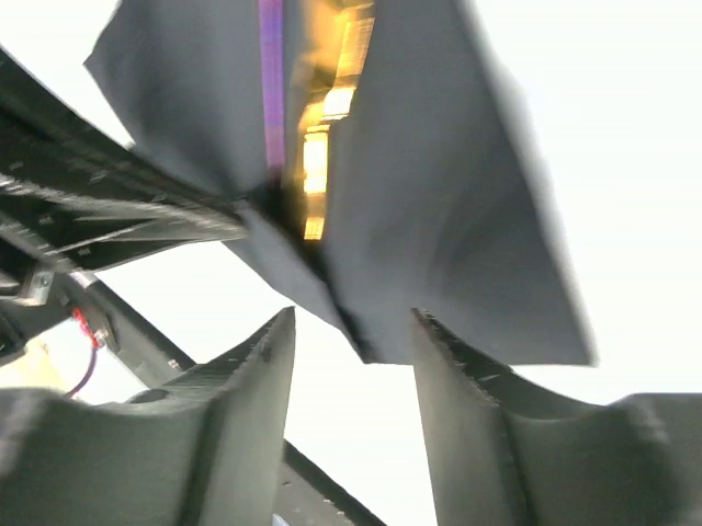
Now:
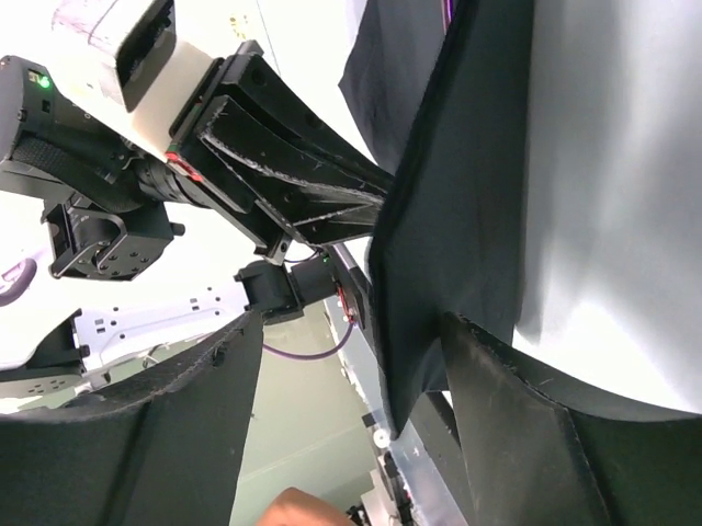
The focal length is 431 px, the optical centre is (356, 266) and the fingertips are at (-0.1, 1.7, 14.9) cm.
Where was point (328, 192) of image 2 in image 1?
[115, 208]
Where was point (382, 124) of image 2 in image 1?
[157, 119]
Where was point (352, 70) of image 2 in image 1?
[108, 51]
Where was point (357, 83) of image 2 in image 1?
[115, 67]
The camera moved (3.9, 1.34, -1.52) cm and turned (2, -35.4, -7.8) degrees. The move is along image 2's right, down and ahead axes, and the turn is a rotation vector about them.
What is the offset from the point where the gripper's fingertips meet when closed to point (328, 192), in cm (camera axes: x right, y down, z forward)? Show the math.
Match in image 1: (115, 208)
Lens distortion: small
Without the rotation = (115, 208) rotated by (-2, 35.4, 7.8) degrees = (410, 219)
Shift in x = 410 - 328 = 82 px
Pixels from centre = 410 - 356 = 54 px
Depth = (focal length * move right - pixels from centre * move ahead) / shift = (431 * 3.9 - 54 * (-1.52)) / 82 = (1680.9 - (-82.08)) / 82 = 1762.98 / 82 = 21.5 cm
Right of the camera = (x - centre x) * depth / focal length = (328 - 356) * 21.5 / 431 = -1.4 cm
Down from the camera = (y - centre y) * depth / focal length = (192 - 266) * 21.5 / 431 = -3.7 cm
Offset = (right, down, depth) - fingertips = (-1.4, -3.7, 21.5) - (-0.1, 1.7, 14.9) = (-1.3, -5.4, 6.6) cm
Between the fingers? no
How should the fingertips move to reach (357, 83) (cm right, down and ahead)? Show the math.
Match in image 1: (115, 67)
Lens distortion: small
Without the rotation = (115, 67) rotated by (-2, 35.4, 7.8) degrees = (427, 95)
Shift in x = 427 - 357 = 70 px
Pixels from centre = 427 - 356 = 71 px
Depth = (focal length * move right - pixels from centre * move ahead) / shift = (431 * 3.9 - 71 * (-1.52)) / 70 = (1680.9 - (-107.92)) / 70 = 1788.82 / 70 = 25.6 cm
Right of the camera = (x - centre x) * depth / focal length = (357 - 356) * 25.6 / 431 = 0.1 cm
Down from the camera = (y - centre y) * depth / focal length = (83 - 266) * 25.6 / 431 = -10.9 cm
Offset = (right, down, depth) - fingertips = (0.1, -10.9, 25.6) - (-0.1, 1.7, 14.9) = (0.2, -12.6, 10.7) cm
Between the fingers? no
